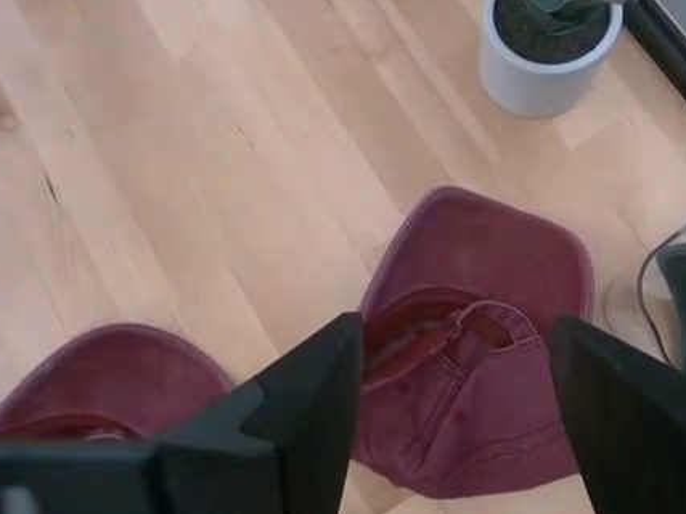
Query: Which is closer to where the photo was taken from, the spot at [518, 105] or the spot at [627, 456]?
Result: the spot at [627, 456]
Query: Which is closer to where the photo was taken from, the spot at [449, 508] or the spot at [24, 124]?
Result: the spot at [449, 508]
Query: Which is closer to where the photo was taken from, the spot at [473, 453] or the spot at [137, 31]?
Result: the spot at [473, 453]
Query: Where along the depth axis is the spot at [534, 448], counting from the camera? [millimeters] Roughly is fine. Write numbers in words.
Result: three hundred twenty-seven millimetres
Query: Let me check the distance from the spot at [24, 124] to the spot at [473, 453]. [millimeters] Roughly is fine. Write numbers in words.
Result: four hundred sixty-nine millimetres
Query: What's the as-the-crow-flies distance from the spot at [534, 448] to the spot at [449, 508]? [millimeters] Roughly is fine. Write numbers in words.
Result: eighty-seven millimetres
